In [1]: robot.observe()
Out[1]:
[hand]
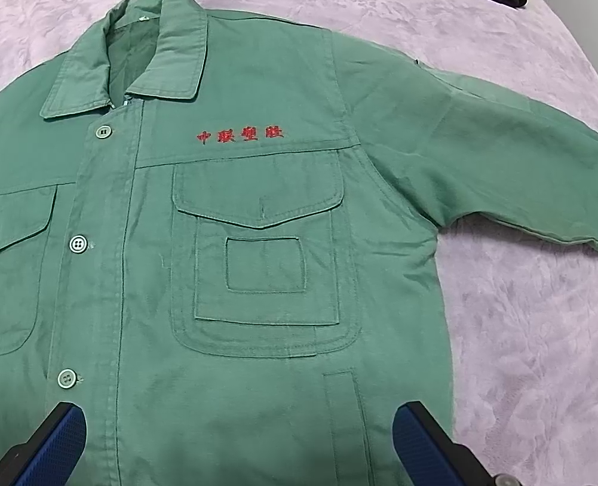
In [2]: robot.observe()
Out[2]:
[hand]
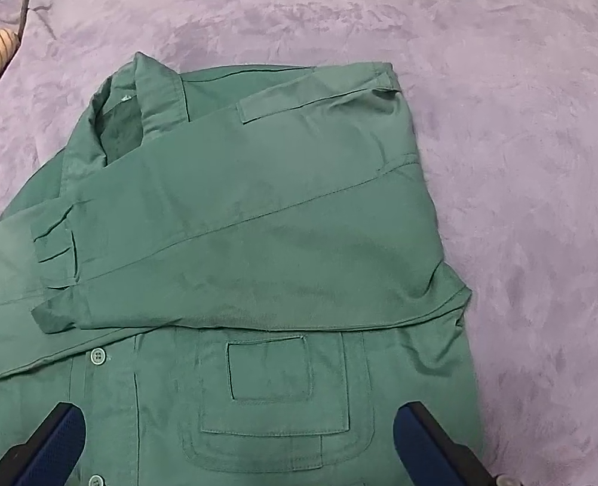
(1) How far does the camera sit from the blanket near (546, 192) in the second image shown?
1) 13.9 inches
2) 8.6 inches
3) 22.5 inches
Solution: 2
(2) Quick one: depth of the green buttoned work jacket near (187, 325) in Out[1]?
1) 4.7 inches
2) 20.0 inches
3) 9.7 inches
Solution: 3
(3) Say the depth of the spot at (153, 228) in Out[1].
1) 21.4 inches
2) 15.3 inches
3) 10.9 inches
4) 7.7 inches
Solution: 3
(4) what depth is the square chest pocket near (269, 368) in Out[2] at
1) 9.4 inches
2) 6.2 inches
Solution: 1
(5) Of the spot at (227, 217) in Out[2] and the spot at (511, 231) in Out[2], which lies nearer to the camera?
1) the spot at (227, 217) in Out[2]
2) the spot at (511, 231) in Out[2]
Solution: 2
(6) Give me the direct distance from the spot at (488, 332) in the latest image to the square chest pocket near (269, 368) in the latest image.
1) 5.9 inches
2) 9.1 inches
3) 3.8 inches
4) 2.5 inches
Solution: 1
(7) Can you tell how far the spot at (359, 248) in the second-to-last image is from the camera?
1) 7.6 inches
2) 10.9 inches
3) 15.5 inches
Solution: 2
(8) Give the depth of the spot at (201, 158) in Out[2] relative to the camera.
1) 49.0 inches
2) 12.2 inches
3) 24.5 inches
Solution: 2
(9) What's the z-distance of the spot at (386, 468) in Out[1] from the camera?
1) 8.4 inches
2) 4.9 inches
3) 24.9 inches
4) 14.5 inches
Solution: 1
